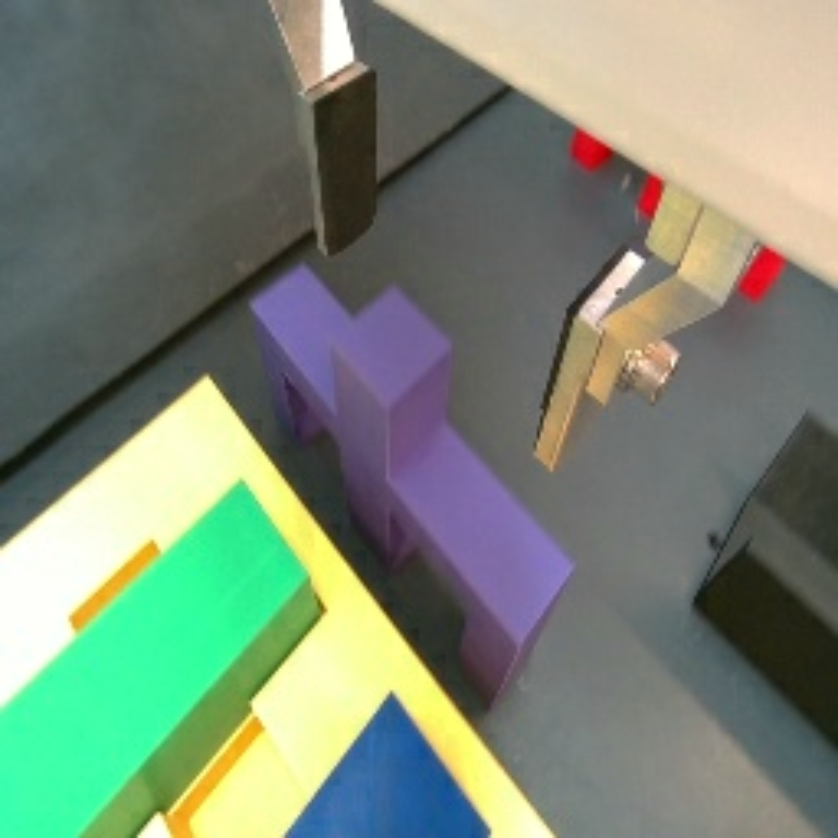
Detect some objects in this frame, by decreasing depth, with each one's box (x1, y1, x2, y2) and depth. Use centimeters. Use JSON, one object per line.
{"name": "red block", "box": [570, 128, 612, 170], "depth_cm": 38.5}
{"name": "red block", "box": [638, 173, 665, 219], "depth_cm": 35.5}
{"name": "red block", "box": [740, 249, 786, 301], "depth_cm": 32.0}
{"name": "black block", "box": [694, 416, 838, 743], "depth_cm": 20.1}
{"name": "purple plastic block", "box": [252, 268, 573, 704], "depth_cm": 16.8}
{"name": "green block", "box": [0, 484, 321, 838], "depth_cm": 13.9}
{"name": "blue block", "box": [288, 694, 488, 838], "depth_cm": 13.3}

